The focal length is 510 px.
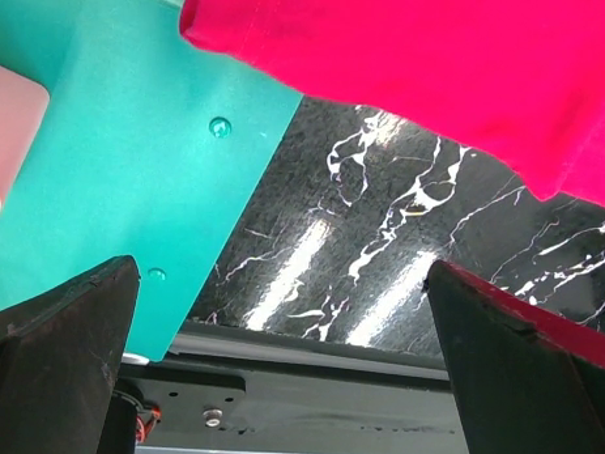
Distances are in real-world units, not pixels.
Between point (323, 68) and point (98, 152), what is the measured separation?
95 millimetres

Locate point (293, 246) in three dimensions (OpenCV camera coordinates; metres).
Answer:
(-0.005, 0.010, 0.274)

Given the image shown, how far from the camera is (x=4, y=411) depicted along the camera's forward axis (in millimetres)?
81

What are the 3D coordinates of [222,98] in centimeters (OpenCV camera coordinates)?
(-2.9, -4.7, 18.4)

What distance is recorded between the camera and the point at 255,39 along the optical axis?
15.6 cm

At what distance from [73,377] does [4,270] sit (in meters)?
0.16

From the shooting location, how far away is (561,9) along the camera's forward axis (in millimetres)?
194

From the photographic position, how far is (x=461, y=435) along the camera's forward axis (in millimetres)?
496

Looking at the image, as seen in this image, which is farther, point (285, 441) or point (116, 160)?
point (285, 441)

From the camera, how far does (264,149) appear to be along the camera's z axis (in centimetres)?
19.6

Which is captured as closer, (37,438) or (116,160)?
(37,438)

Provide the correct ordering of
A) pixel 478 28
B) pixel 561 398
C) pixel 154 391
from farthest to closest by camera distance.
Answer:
1. pixel 154 391
2. pixel 478 28
3. pixel 561 398

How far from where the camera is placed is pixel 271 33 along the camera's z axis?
6.14 inches

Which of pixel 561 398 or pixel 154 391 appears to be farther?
pixel 154 391

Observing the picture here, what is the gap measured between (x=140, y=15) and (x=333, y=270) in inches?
6.96

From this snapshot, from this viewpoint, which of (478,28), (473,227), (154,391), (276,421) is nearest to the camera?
(478,28)

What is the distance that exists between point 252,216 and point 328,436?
271mm

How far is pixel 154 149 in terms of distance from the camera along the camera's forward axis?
198mm

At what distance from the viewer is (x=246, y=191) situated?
20.9cm

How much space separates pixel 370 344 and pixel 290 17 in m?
0.26

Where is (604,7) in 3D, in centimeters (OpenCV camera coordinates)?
(11.7, -8.5, 19.4)

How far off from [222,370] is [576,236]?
9.50 inches

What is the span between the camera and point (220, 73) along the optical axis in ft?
0.58
